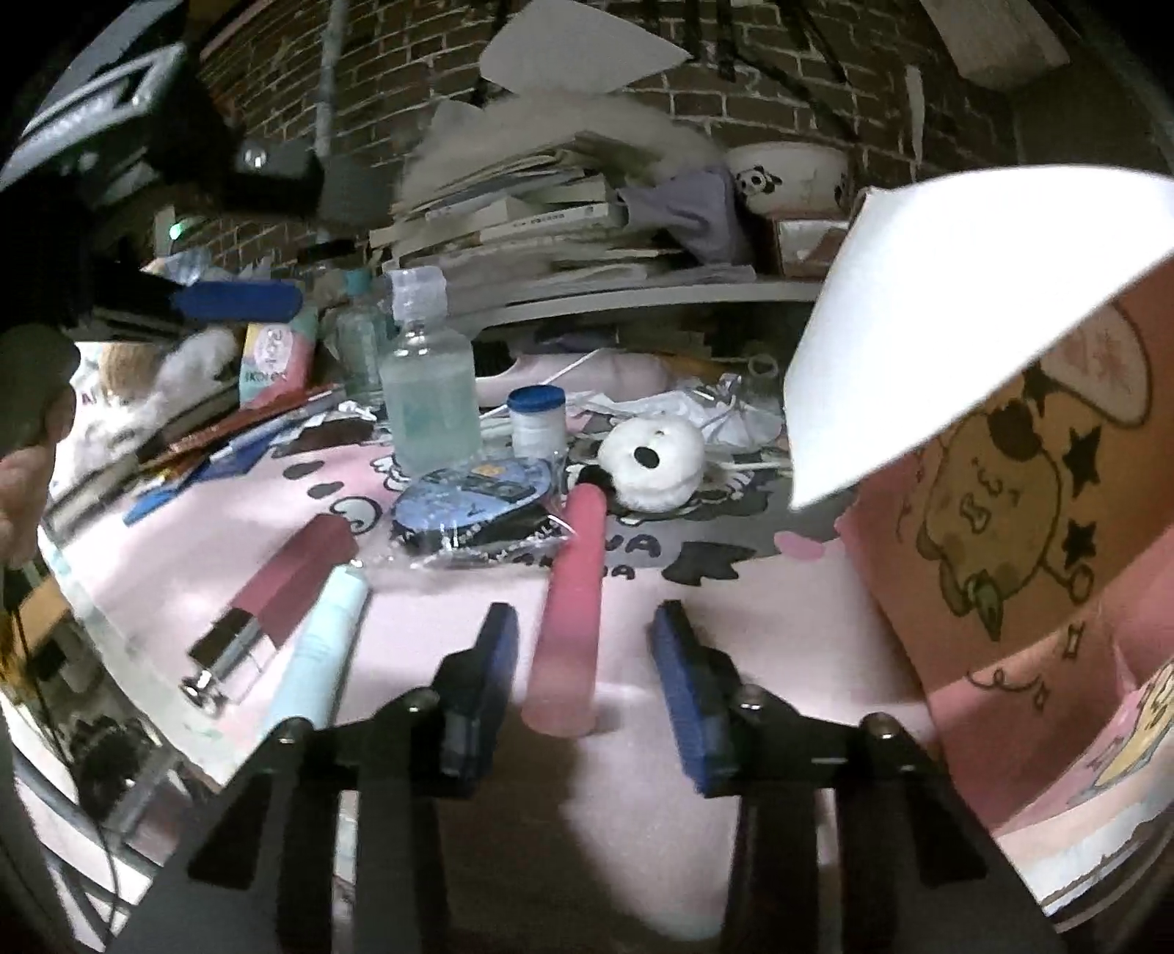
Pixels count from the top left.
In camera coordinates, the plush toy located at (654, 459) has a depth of 18.0 centimeters.
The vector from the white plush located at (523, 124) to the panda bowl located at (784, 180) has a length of 30.0 centimeters.
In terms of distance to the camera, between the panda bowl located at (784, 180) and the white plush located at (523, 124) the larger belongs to the white plush.
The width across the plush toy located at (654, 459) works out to 4.3 centimeters.
